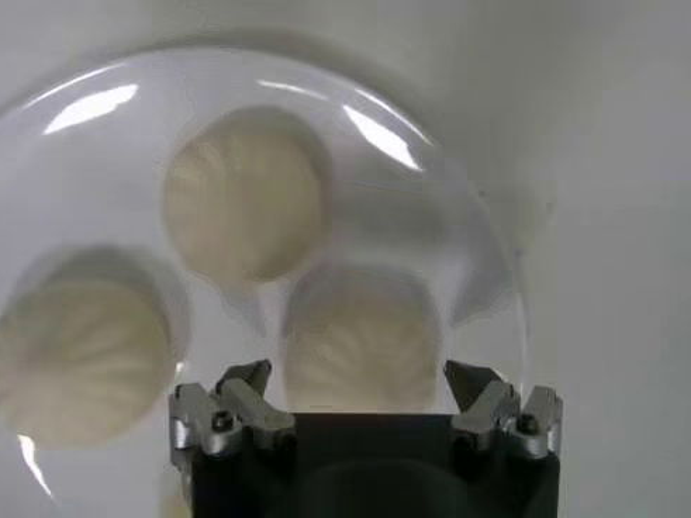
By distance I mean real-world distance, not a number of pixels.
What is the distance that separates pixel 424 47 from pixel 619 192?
0.482 feet

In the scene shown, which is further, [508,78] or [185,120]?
[508,78]

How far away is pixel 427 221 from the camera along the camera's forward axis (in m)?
0.259

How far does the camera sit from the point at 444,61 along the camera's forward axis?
266mm

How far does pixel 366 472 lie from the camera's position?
132mm

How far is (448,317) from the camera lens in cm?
26.1

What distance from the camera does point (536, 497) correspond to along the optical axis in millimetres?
129

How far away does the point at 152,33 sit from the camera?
242mm

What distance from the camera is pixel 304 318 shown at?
9.86 inches

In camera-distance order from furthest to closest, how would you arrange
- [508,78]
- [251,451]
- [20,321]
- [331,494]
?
[508,78], [20,321], [251,451], [331,494]

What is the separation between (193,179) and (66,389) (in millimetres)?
120

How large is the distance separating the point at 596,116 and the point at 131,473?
0.332m

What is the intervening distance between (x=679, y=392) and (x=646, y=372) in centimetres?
2.6

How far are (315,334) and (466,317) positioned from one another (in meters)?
0.086

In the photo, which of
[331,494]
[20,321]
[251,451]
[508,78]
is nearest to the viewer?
[331,494]

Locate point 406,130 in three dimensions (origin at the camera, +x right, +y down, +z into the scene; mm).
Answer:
(33, -71, 256)

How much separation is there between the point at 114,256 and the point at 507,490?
20.6 centimetres

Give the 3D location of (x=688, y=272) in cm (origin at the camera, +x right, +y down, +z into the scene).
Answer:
(21.4, 0.8, 28.9)

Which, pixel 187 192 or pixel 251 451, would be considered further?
pixel 187 192

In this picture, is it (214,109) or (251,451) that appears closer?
(251,451)

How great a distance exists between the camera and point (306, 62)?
0.829ft

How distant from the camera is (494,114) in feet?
0.885

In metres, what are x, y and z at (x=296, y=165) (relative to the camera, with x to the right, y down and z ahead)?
(-0.027, -0.050, 0.248)
